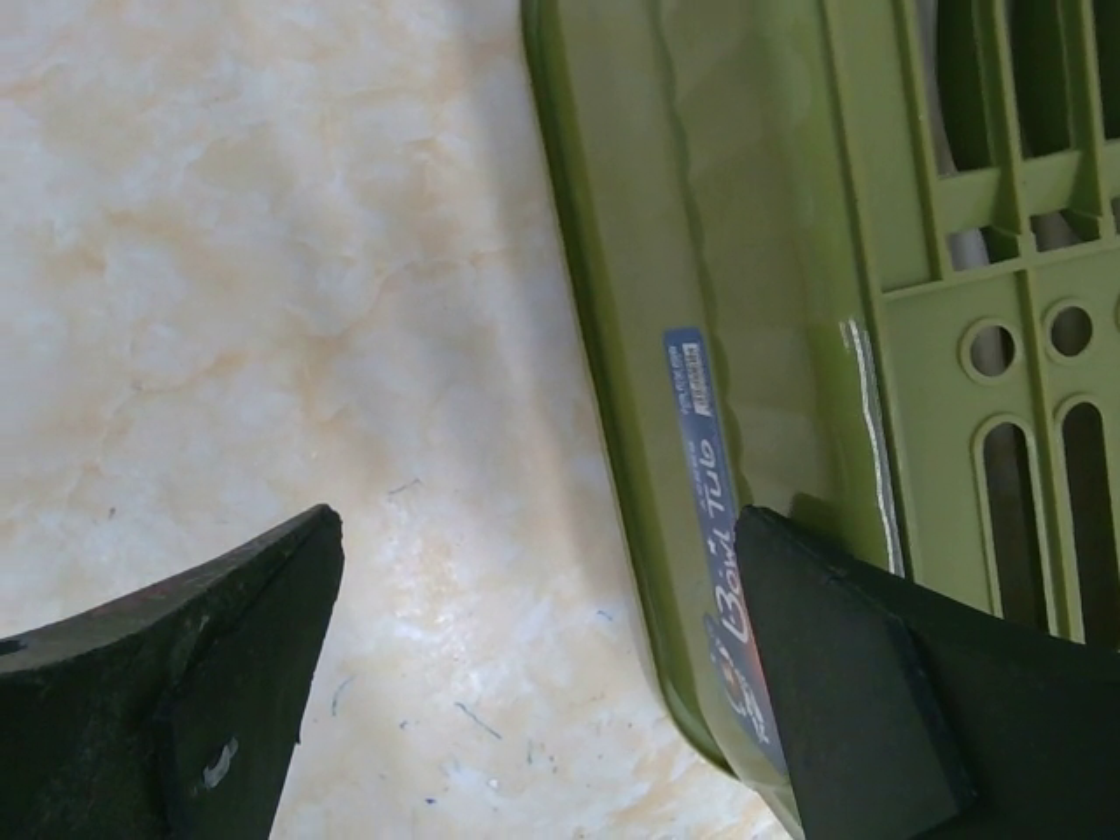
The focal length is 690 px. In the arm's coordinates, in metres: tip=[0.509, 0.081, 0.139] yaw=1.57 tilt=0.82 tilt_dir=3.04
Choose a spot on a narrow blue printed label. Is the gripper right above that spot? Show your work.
Narrow blue printed label: pixel (697, 412)
Going straight down, the gripper lands at: (515, 460)
Gap right in the picture ~ 0.042 m
Gap up in the picture ~ 0.022 m
Picture right, in the arm's axes = (cos(yaw), sin(yaw)) = (cos(1.57), sin(1.57)) = (0.001, 1.000)
Picture up, in the arm's axes = (-sin(yaw), cos(yaw)) = (-1.000, 0.001)
Move = gap right * picture right + gap up * picture up = 0.042 * (0.001, 1.000) + 0.022 * (-1.000, 0.001) = (-0.022, 0.042) m
Goal = tip + move = (0.509, 0.081) + (-0.022, 0.042) = (0.487, 0.123) m
Distance to move = sqrt((-0.022)**2 + 0.042**2) = 0.047 m
Lined up (within 0.02 m)? 0.047 >= 0.02, so no
